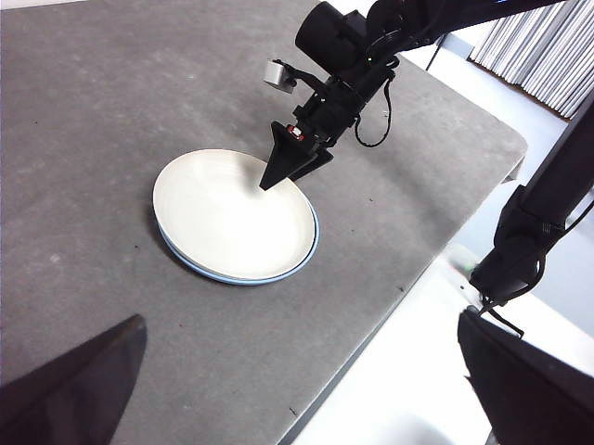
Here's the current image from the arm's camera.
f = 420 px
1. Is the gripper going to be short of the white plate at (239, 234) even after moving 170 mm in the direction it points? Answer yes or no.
yes
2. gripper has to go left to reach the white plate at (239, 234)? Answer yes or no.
yes
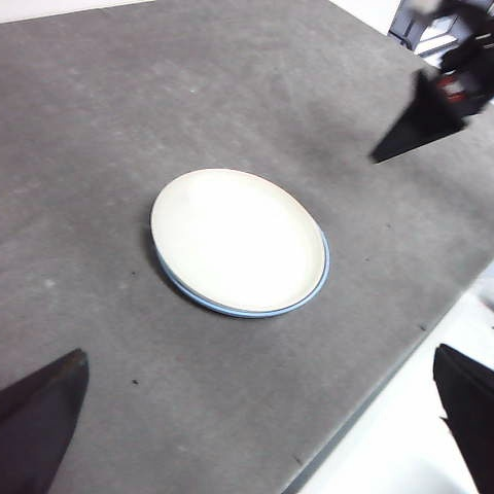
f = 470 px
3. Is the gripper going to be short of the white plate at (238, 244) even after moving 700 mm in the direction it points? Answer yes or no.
no
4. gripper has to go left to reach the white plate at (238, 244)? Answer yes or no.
yes
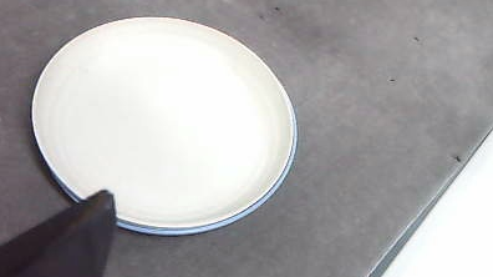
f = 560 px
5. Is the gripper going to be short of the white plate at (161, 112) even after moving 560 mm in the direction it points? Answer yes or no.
no
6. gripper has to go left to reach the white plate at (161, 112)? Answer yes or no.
yes
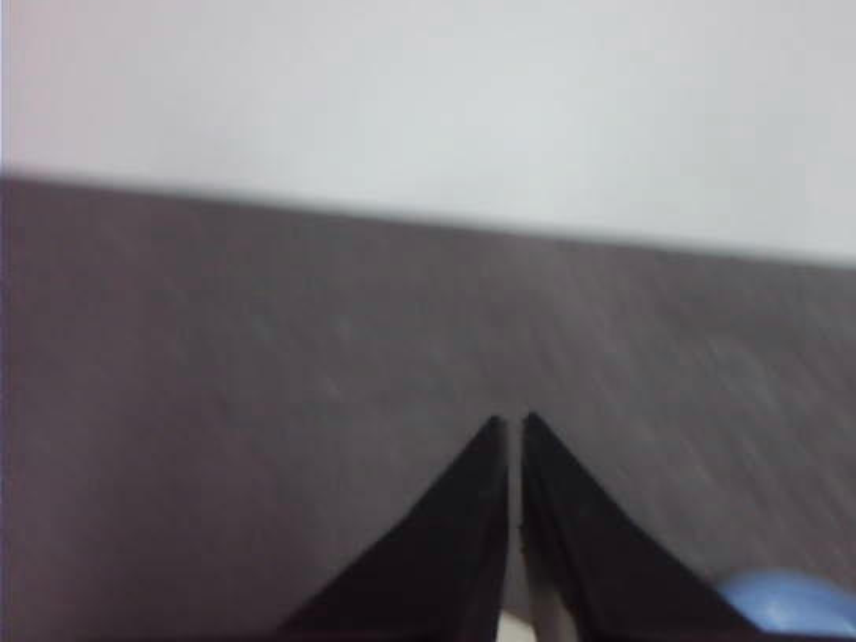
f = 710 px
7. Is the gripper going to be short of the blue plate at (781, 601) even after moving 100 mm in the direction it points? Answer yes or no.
yes
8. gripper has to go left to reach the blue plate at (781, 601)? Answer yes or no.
no
